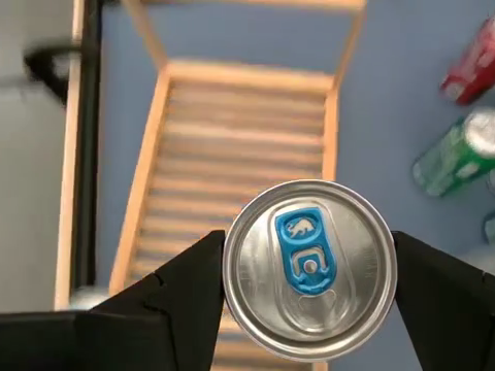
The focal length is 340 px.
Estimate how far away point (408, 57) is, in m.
0.541
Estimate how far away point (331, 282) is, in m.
0.097
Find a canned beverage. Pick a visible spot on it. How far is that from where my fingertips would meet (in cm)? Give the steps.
Where the fingertips would meet: pixel (308, 247), depth ≈ 11.0 cm
Canned beverage: pixel (470, 153), depth ≈ 34.4 cm
Ahead = object depth − fingertip depth = 34.4 − 11.0 = 23.4 cm
Right of the fingertips ≈ 19.1 cm
Down from the fingertips ≈ -5.6 cm
Distance = √(ahead² + right² + down²) = √(23.4² + 19.1² + (-5.6)²) = 30.7 cm
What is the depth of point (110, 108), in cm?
48.9
